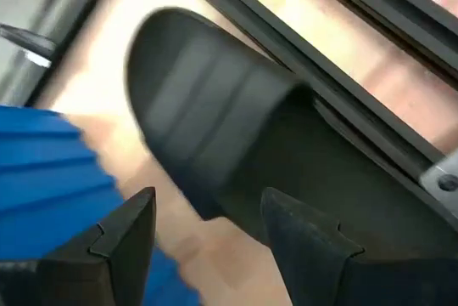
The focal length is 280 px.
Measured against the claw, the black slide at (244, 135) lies right.
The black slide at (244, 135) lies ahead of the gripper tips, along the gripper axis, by 57 mm.
